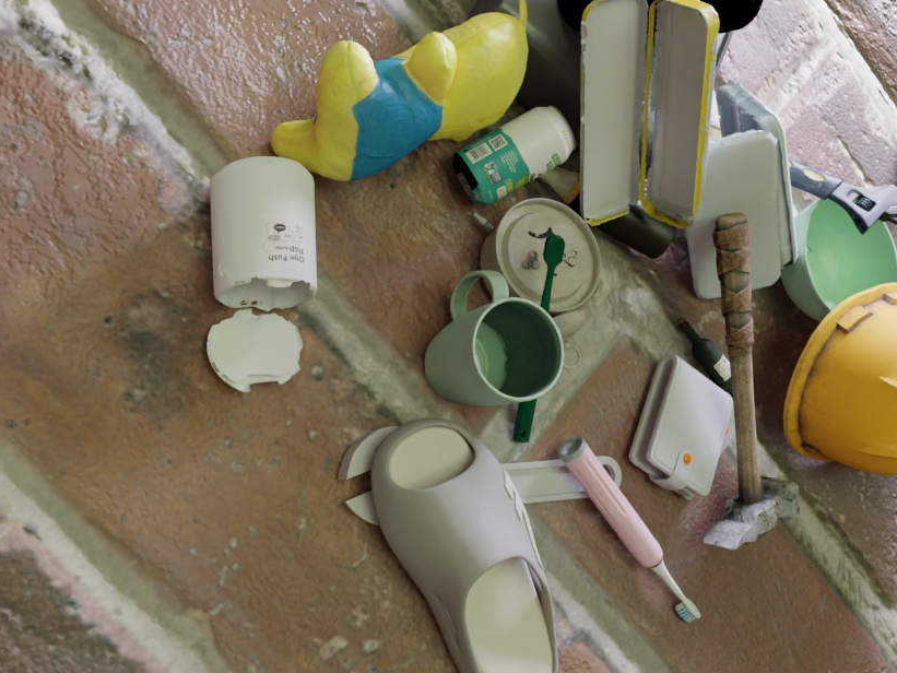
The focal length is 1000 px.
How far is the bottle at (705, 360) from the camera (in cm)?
100.7
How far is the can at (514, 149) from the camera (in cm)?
88.1
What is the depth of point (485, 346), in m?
0.78
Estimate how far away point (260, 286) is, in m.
0.70
